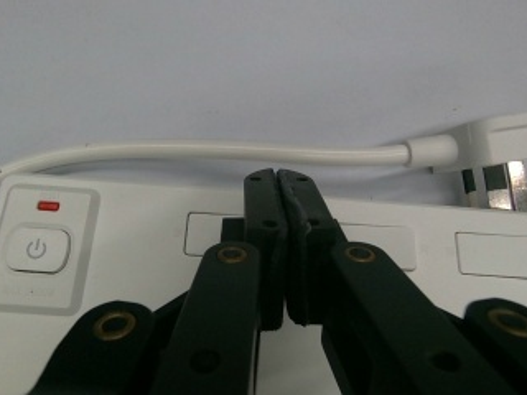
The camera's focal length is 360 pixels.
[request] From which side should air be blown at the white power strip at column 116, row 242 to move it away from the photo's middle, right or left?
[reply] Right
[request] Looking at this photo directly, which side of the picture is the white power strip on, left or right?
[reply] Left
